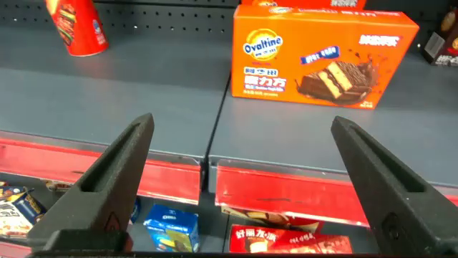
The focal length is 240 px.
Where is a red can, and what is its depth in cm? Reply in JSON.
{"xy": [74, 13], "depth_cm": 34.9}
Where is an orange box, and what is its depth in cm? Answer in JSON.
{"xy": [317, 56], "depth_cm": 26.4}
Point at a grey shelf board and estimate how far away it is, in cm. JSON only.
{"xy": [273, 132], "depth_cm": 26.2}
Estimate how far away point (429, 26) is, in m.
0.391
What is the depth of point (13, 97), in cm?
30.6
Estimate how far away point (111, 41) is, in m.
0.428
